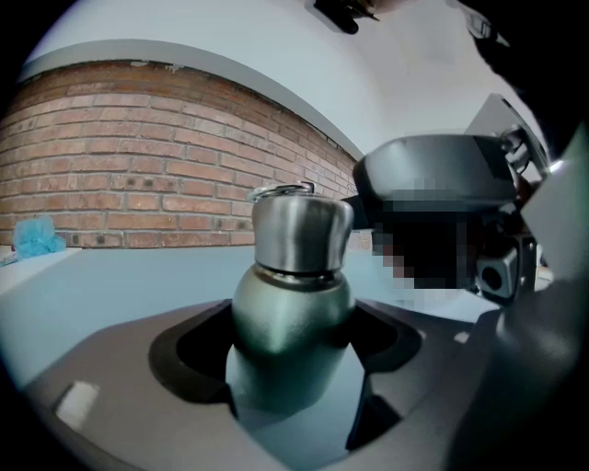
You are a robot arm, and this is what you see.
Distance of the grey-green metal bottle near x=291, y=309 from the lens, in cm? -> Approx. 7.3 centimeters.
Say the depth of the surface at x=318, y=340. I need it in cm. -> Approx. 7.0 centimeters.
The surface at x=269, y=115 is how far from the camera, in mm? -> Approx. 504 millimeters.
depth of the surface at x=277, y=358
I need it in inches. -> Approx. 2.7 inches.
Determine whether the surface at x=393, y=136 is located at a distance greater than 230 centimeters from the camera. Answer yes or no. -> No.
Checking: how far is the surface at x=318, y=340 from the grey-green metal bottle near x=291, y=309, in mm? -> Approx. 26 millimeters.
